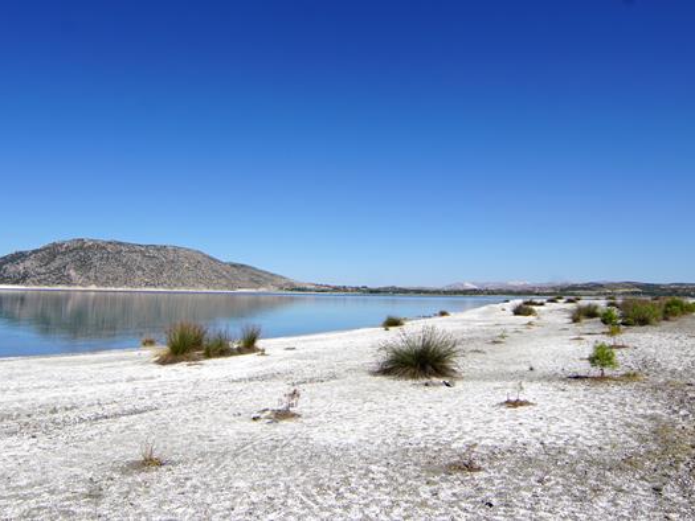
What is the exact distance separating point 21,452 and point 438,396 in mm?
6502

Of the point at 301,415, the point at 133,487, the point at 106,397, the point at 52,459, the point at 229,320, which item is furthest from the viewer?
the point at 229,320

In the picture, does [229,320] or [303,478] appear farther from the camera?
[229,320]

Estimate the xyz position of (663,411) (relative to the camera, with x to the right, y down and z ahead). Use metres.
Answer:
(4.48, 2.16, 8.88)

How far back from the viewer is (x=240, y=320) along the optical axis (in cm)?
4360

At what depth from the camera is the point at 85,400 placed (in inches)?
446

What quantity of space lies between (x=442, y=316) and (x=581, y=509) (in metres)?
38.3

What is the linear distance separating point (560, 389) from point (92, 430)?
785 centimetres

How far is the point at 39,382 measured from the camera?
13904 millimetres

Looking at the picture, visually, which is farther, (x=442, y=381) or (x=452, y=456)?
(x=442, y=381)

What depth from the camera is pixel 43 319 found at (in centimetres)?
3984

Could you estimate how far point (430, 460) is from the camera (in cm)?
664

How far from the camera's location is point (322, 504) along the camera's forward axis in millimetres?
5358

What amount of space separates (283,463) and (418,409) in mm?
3342

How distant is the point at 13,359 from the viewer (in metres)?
20.0

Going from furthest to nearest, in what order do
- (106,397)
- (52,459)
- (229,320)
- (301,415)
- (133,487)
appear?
(229,320) → (106,397) → (301,415) → (52,459) → (133,487)

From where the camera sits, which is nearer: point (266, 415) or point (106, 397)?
point (266, 415)

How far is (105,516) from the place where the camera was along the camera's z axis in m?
5.14

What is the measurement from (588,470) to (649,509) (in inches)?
43.4

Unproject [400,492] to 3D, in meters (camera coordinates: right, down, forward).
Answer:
(0.48, 2.15, 5.64)

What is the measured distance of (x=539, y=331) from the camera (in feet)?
84.2

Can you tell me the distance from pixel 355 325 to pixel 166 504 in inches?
1441

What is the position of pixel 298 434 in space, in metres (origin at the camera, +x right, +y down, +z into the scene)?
(-0.66, 2.32, 8.05)
